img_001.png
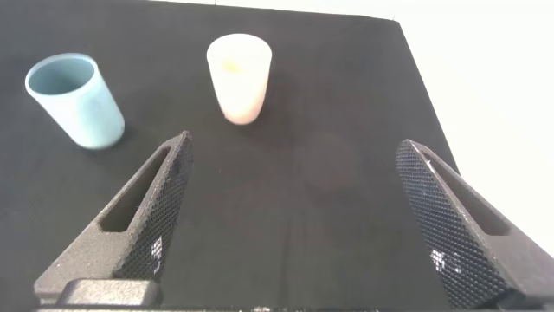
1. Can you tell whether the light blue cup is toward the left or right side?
left
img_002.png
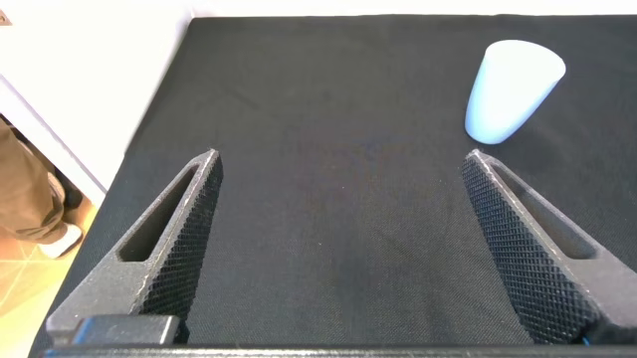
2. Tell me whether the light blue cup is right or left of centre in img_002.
right
